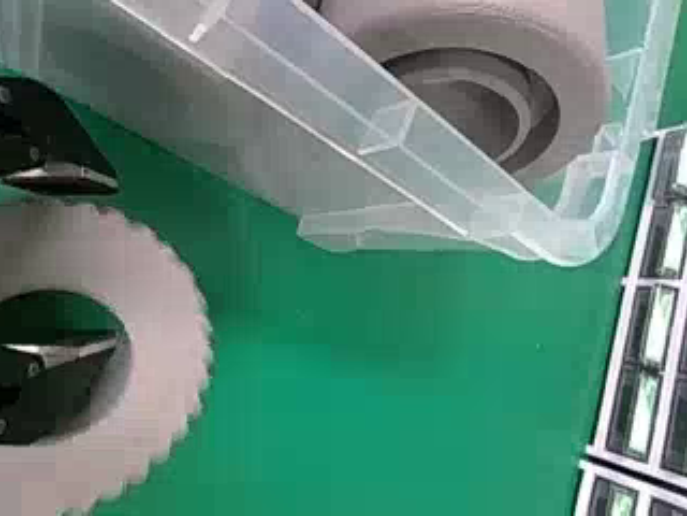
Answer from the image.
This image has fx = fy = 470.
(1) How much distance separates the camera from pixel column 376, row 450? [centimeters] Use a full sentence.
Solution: Pixel column 376, row 450 lies at roughly 29.0 centimeters from the camera.
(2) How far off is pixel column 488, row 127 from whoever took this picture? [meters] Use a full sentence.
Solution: Pixel column 488, row 127 is at a depth of 0.164 meters.
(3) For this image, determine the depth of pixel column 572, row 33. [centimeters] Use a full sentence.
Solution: From the lens, pixel column 572, row 33 is about 12.5 centimeters away.
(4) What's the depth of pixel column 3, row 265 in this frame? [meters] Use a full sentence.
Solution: The estimated depth of pixel column 3, row 265 from the camera is 0.131 meters.
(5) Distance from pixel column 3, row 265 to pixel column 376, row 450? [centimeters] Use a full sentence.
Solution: A straight line from pixel column 376, row 450 to pixel column 3, row 265 would be 23.3 centimeters long.
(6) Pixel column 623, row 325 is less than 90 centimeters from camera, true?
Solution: yep
